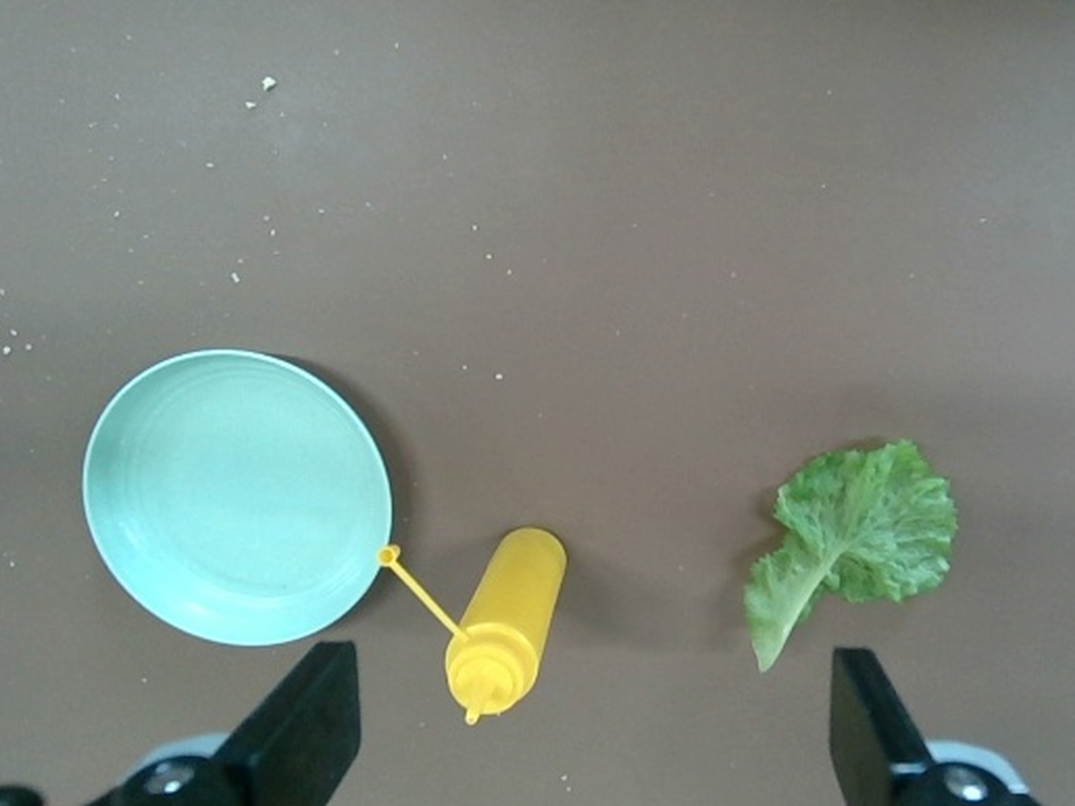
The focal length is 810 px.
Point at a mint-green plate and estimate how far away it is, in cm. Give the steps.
Pixel: (236, 482)
Edge pixels: (84, 497), (390, 497)
Span in the image = 390 - 84 = 306 px
Physical span ≈ 19.7 cm
Distance from the camera = focal length · physical span / span in the image = 810 · 19.7 / 306 = 52.1 cm
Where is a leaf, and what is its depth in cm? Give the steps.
Pixel: (869, 515)
Edge pixels: (749, 584), (947, 486)
Span in the image = √((947 - 749)² + (584 - 486)²) = 221 px
Physical span ≈ 14.4 cm
Distance from the camera = focal length · physical span / span in the image = 810 · 14.4 / 221 = 52.8 cm
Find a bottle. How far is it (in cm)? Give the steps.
Pixel: (494, 655)
Edge pixels: (469, 608), (544, 645)
Span in the image = √((544 - 469)² + (645 - 608)²) = 84 px
Physical span ≈ 4.4 cm
Distance from the camera = focal length · physical span / span in the image = 810 · 4.4 / 84 = 42.4 cm
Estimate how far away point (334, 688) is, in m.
0.138
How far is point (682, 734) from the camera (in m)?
0.567
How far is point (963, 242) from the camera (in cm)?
50.5
